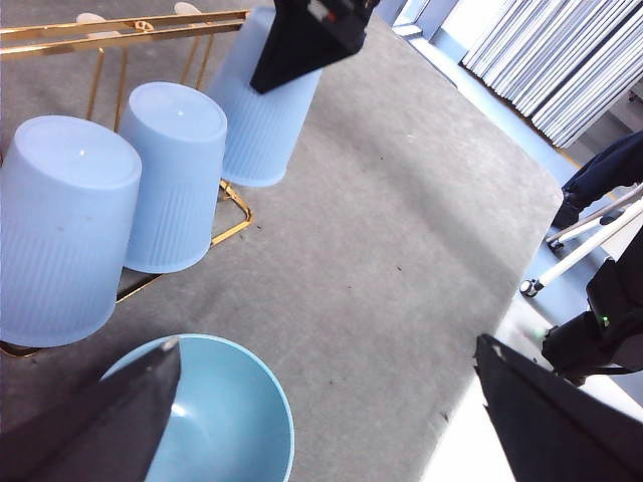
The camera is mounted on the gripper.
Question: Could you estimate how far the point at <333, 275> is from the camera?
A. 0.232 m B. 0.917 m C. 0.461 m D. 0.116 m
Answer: C

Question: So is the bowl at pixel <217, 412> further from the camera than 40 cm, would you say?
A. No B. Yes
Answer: A

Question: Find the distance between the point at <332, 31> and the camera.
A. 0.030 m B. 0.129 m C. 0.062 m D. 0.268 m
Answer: D

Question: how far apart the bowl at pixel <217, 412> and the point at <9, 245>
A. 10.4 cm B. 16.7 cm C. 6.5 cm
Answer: B

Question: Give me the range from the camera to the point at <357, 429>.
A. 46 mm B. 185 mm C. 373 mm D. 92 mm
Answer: C

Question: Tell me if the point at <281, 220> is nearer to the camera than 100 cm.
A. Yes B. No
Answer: A

